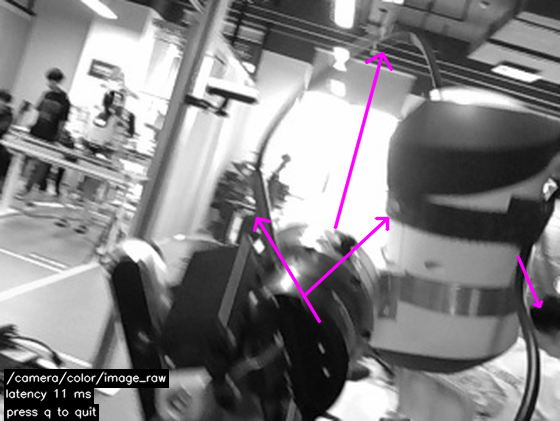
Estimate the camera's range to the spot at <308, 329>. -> Somewhere near 32.0 cm.
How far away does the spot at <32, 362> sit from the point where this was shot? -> That's 135.5 cm.
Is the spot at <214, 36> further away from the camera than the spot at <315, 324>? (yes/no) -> Yes
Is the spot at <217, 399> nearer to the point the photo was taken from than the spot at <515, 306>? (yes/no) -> Yes
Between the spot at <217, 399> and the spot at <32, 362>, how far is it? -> It comes to 122.2 cm.
